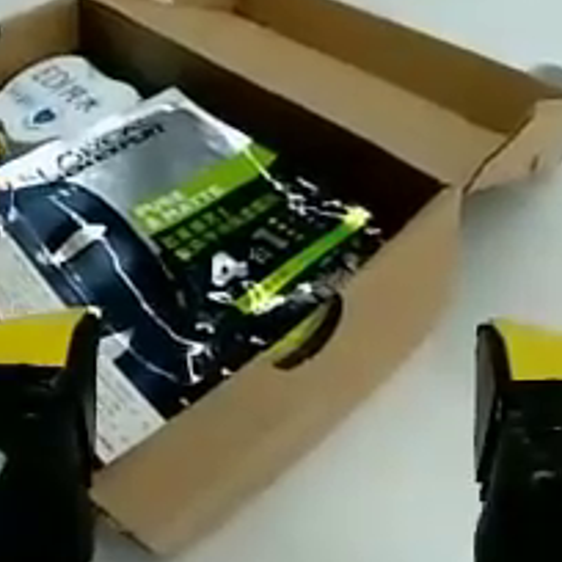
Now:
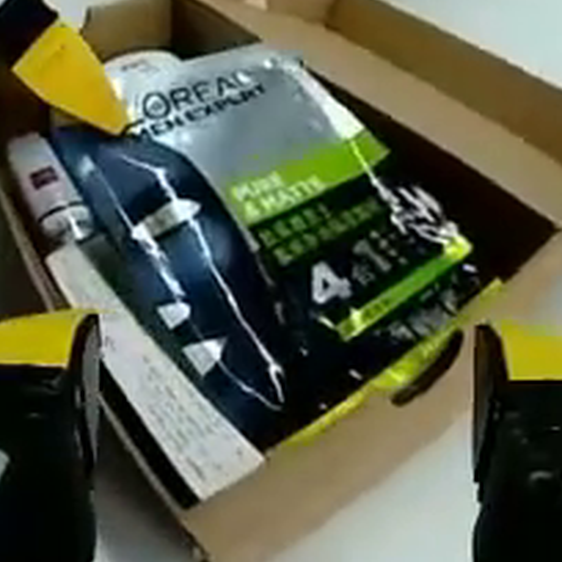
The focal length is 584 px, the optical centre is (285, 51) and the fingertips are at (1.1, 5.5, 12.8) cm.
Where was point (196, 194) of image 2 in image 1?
[103, 219]
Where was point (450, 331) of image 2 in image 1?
[344, 291]
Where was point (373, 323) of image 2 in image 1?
[272, 294]
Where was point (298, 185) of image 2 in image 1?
[198, 196]
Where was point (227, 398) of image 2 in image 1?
[136, 378]
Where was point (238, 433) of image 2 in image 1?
[147, 406]
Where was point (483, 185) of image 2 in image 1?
[371, 152]
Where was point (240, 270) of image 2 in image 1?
[145, 270]
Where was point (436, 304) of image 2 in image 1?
[337, 267]
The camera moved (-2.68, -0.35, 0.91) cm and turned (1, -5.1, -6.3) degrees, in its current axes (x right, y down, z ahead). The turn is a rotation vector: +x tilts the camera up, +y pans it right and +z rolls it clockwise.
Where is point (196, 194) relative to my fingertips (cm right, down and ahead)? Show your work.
Same point in image 1: (103, 219)
Lens distortion: too large to triangulate
Estimated depth ≈ 20.1 cm
Right of the camera ≈ -3.1 cm
Down from the camera ≈ 5.1 cm
From the fingertips = (right, down, depth) − fingertips = (-3.1, 5.1, 20.1) − (1.1, 5.5, 12.8) = (-4.2, -0.4, 7.3) cm
Between the fingers? no
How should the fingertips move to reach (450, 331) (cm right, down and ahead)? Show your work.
Same point in image 1: (344, 291)
Lens distortion: too large to triangulate
Estimated depth ≈ 14.8 cm
Right of the camera ≈ 4.7 cm
Down from the camera ≈ 8.0 cm
From the fingertips = (right, down, depth) − fingertips = (4.7, 8.0, 14.8) − (1.1, 5.5, 12.8) = (3.6, 2.5, 2.0) cm
Between the fingers? no
